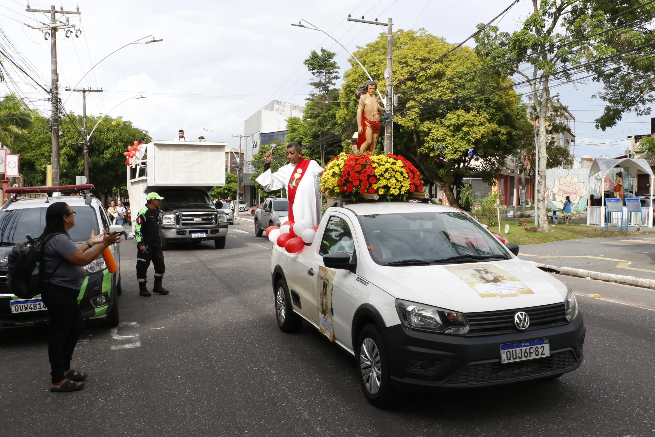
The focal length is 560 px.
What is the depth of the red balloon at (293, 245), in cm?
626.6
